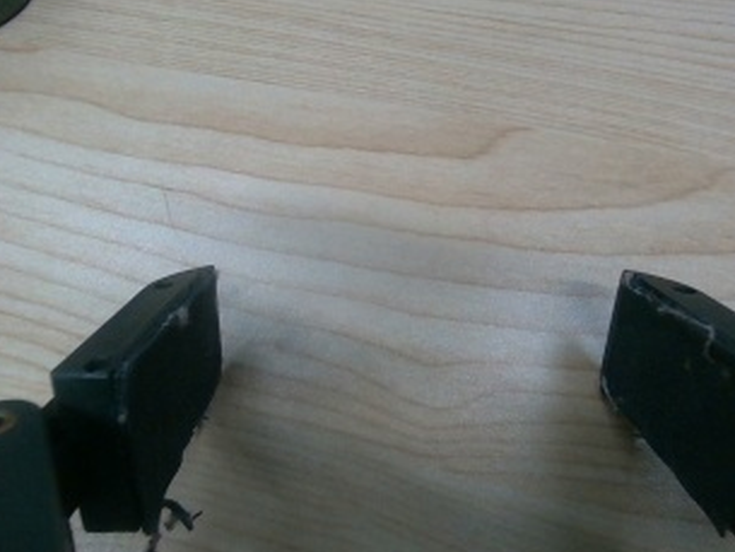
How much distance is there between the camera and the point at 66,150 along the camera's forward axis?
13.0 cm

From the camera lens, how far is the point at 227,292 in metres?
0.112

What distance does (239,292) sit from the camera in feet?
0.367

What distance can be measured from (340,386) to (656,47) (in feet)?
0.432

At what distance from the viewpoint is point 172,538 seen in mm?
90

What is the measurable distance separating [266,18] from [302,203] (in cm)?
6.8

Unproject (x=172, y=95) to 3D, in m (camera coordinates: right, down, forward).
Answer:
(-0.052, -0.048, 0.139)

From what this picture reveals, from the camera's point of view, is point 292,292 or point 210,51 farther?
point 210,51

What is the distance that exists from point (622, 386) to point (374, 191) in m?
0.067

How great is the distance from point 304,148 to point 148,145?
0.039 metres

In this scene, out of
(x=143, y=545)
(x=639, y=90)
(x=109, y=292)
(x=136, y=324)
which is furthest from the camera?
(x=639, y=90)

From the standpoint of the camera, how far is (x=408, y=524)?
0.092 m

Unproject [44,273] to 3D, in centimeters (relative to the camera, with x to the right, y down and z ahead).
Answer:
(-7.1, -0.1, 11.4)

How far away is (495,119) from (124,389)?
0.111 meters

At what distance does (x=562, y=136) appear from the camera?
133mm

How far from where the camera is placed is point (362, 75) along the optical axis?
14.2 centimetres

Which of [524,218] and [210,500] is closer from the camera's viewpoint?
[210,500]

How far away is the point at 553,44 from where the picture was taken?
0.489 feet

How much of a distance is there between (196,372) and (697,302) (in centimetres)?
7.6

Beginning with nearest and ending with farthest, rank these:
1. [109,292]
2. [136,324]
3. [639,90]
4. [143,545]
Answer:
[136,324] → [143,545] → [109,292] → [639,90]

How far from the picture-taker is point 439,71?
14.4 centimetres

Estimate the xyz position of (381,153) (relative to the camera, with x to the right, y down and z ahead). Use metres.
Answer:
(0.004, -0.030, 0.130)

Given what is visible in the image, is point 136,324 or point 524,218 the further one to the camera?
point 524,218
